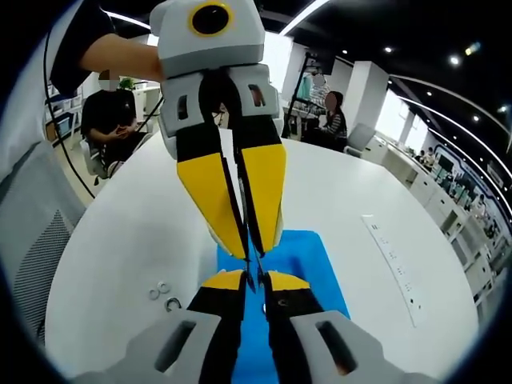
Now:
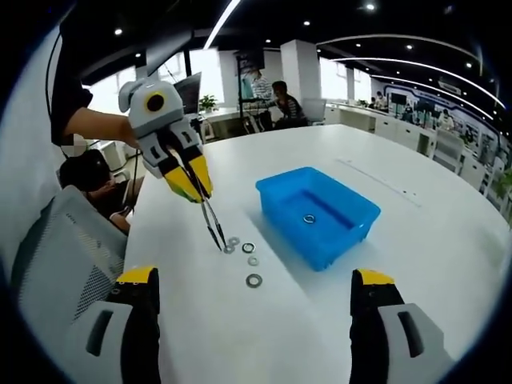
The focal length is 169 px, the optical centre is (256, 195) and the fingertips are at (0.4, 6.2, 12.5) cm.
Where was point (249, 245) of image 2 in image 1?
[176, 303]
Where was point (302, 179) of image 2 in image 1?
[301, 243]
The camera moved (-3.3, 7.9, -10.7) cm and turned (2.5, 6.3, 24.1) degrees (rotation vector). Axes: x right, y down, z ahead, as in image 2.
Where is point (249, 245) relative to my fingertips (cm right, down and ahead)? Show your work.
In image 1: (176, 303)
Lens distortion: too large to triangulate
Depth by eye: about 23.1 cm
Right of the camera: about -1.1 cm
Down from the camera: about 7.0 cm
From the fingertips = (right, down, depth) - fingertips = (-1.1, 7.0, 23.1) - (0.4, 6.2, 12.5) = (-1.5, 0.8, 10.6) cm
Would closing now pinch that exact spot? no
